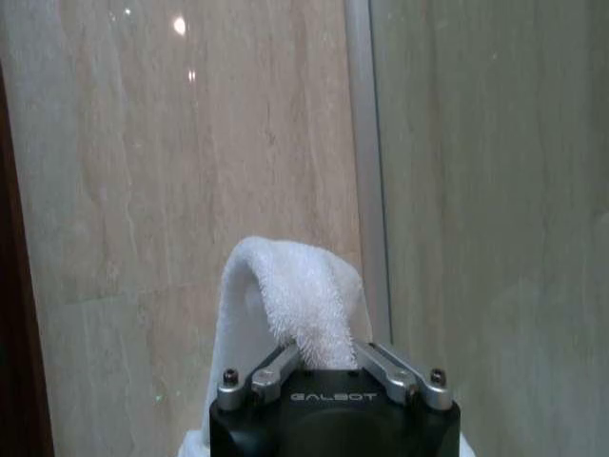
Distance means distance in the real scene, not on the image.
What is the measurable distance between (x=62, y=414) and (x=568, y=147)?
98.6 cm

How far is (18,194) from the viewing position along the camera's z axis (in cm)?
42.2

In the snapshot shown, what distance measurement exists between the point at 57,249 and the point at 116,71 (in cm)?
21.2

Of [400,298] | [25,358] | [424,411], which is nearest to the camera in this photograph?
[424,411]

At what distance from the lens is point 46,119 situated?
433mm

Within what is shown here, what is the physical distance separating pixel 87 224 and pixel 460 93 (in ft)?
2.134

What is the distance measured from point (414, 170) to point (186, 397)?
48.5 cm

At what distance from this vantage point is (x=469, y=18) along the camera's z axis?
22.88 inches

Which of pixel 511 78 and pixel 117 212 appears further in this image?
pixel 511 78

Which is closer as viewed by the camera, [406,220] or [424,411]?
[424,411]

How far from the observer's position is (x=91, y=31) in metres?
0.443

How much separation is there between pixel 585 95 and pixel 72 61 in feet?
3.087

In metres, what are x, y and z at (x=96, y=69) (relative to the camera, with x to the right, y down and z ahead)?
(-0.309, -0.178, 0.446)

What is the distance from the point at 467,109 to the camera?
1.924ft

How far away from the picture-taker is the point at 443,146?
578 millimetres

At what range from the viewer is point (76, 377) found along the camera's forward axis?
457 mm

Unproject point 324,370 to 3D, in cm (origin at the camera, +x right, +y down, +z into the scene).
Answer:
(0.7, 5.2, 15.6)

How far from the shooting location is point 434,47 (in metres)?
0.564

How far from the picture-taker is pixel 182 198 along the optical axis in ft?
1.574

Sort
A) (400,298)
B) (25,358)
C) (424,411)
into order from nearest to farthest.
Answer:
(424,411) → (25,358) → (400,298)

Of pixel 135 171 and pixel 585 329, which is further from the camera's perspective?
pixel 585 329

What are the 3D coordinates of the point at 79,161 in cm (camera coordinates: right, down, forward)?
(-33.3, -7.9, 44.5)

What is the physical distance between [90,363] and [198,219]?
0.225 m
